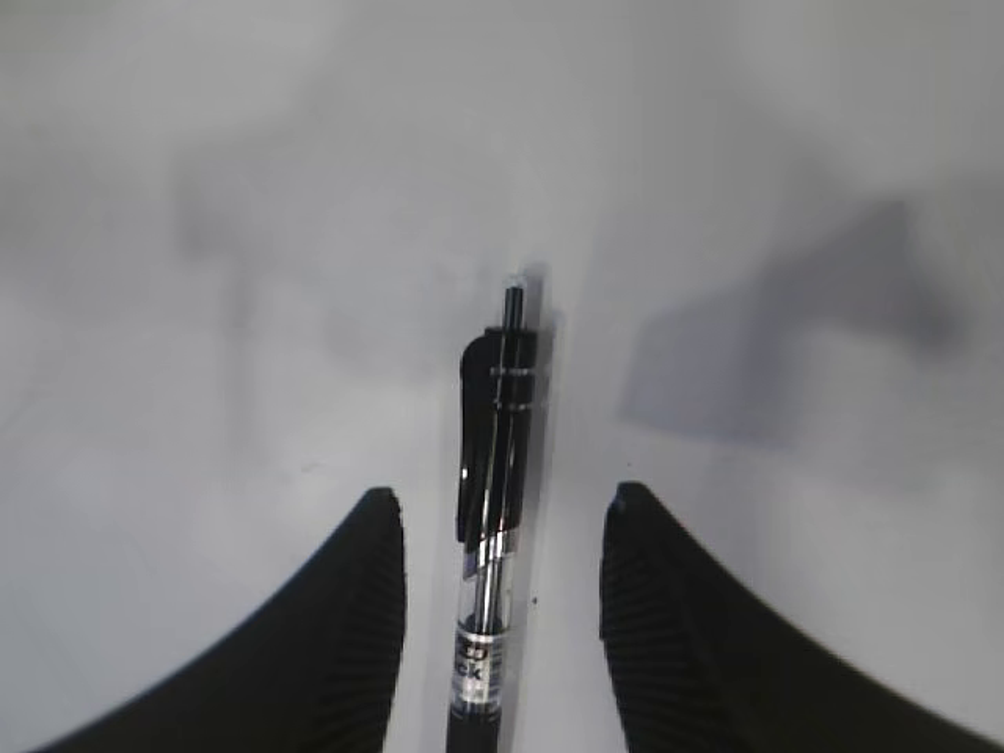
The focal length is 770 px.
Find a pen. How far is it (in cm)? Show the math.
Position in the image: (496, 364)
Edge pixels: (456, 516), (519, 520)
Span in pixels = √((519 − 456)² + (520 − 516)²) = 63 px
Actual span ≈ 1.4 cm
Distance = focal length × actual span ÷ span in pixels = 770 × 1.4 ÷ 63 = 17.1 cm
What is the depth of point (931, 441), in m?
0.153
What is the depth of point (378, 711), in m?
0.100
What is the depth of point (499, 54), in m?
0.164
